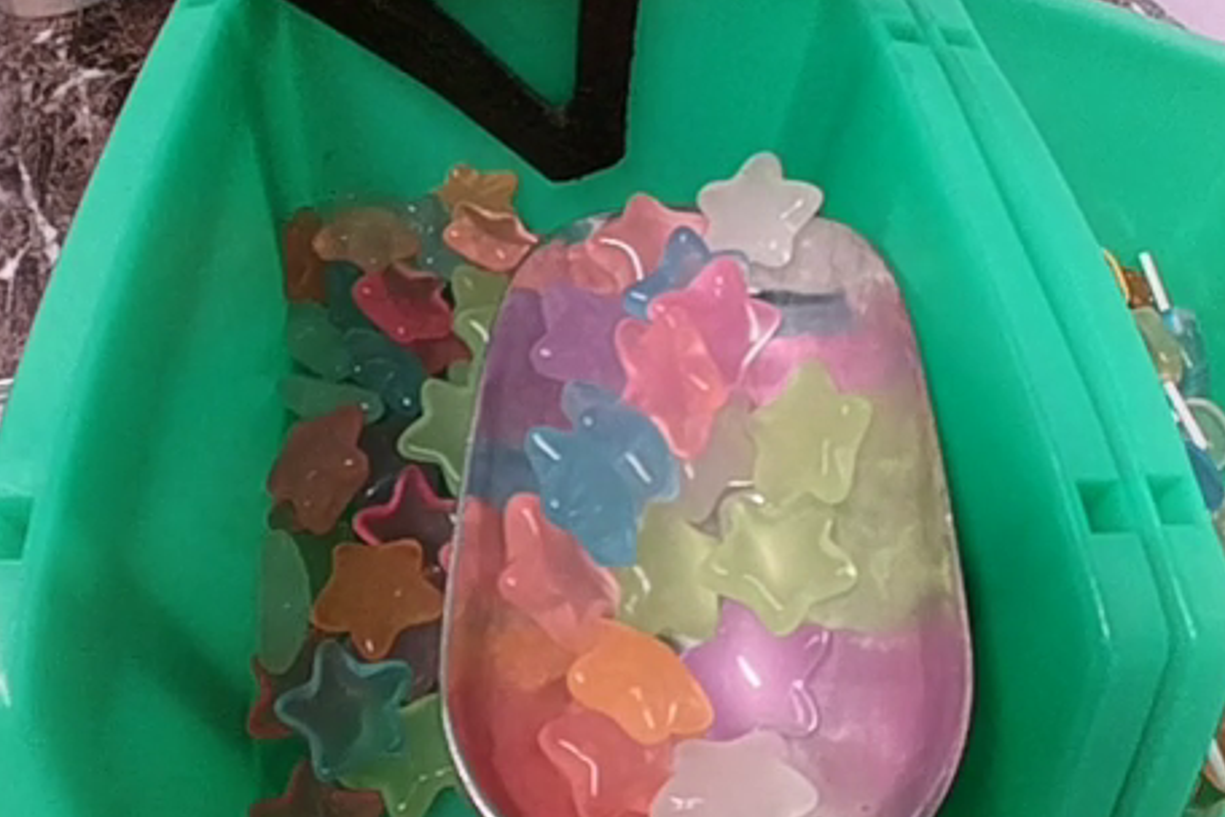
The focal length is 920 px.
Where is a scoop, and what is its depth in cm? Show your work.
Position in the image: (707, 662)
Opposite edges: (446, 695), (966, 613)
Size in the image = √((966 − 446)² + (695 − 613)²) = 526 px
Real size ≈ 5.9 cm
Distance from the camera = focal length × real size ÷ size in the image = 920 × 5.9 ÷ 526 = 10.3 cm
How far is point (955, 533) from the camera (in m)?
0.115
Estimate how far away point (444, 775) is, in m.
0.133
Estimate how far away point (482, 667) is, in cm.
9.8
